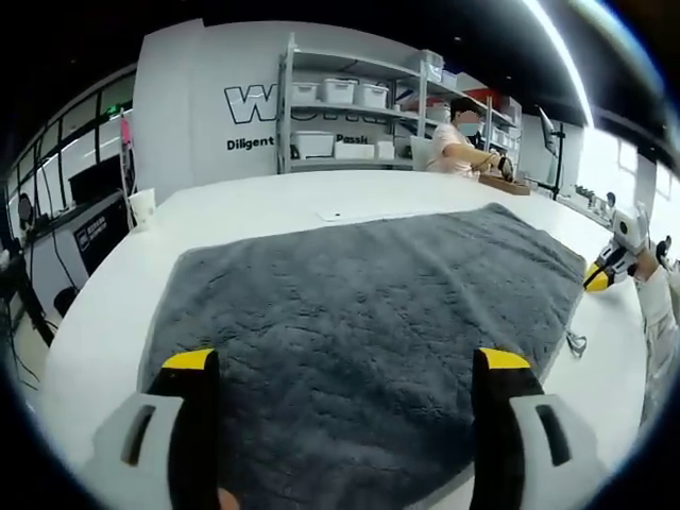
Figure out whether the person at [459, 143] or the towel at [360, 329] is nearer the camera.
towel
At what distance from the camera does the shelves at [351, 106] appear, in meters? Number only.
1.799
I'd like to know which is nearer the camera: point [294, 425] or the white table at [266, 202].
point [294, 425]
